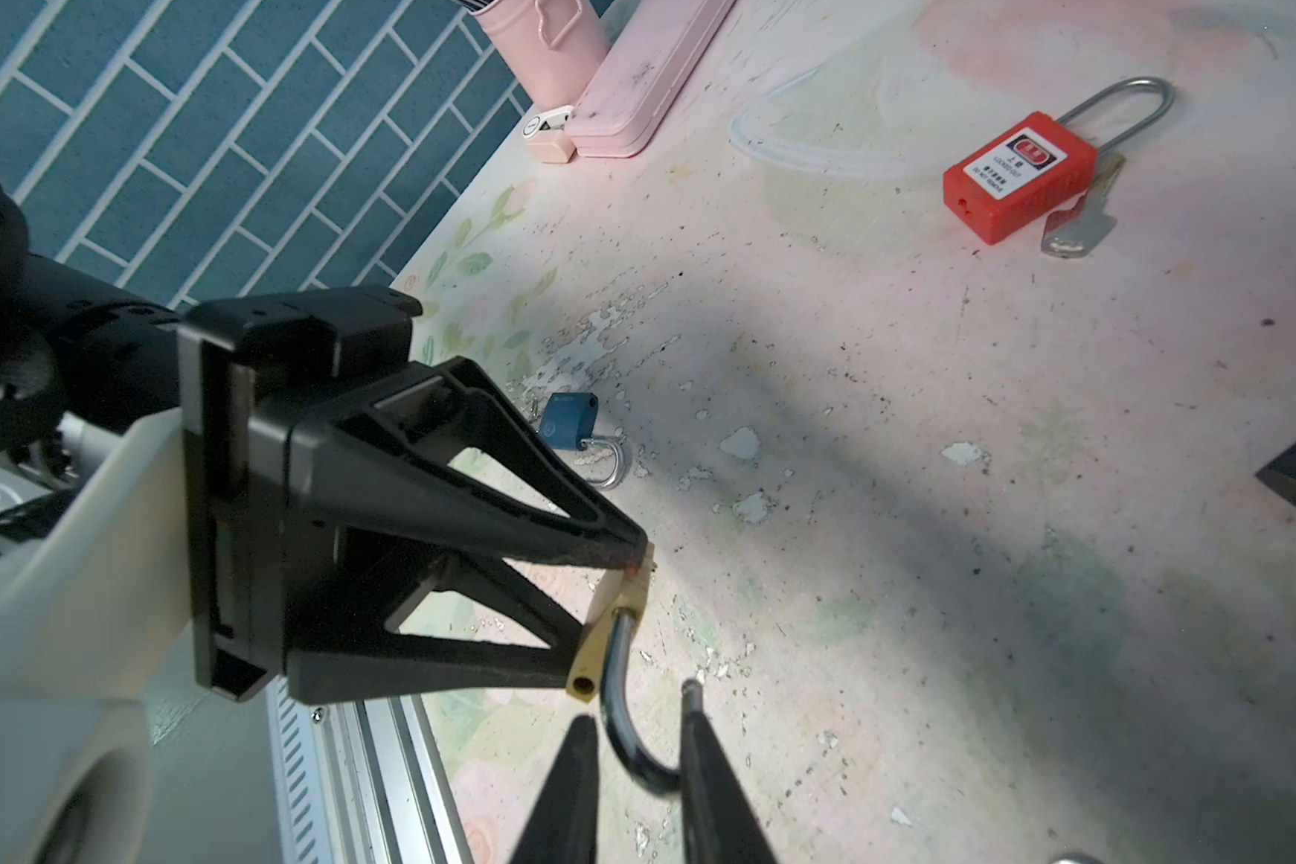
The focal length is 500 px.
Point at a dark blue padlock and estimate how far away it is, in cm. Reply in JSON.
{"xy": [570, 410], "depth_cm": 33.1}
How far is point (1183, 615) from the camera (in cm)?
16.8
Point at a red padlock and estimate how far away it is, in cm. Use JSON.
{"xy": [1032, 168], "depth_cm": 23.0}
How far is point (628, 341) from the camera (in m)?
0.349
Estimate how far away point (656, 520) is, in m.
0.284
